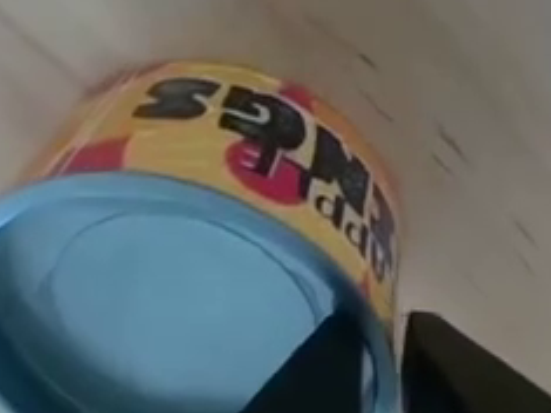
1. Which is closer to where the photo was taken from, point column 294, row 367 or point column 12, row 106?
point column 294, row 367
2. In this picture, how far from the camera is the short yellow-labelled can @ column 174, row 299 in cm?
11.4
3. What's nearer the camera in this picture, point column 85, row 332 or point column 322, row 210?
point column 322, row 210
4. Guess how far point column 460, row 26 is from the lens. (in cm)
10.2
5. How far into the scene is point column 12, row 339, counting from the camera in cm?
11.8
6. Estimate the true distance between point column 85, row 332 and point column 12, row 339. (in cm)
1.1
7. Find the distance between point column 467, row 193 and the camera. (in cm)
11.8
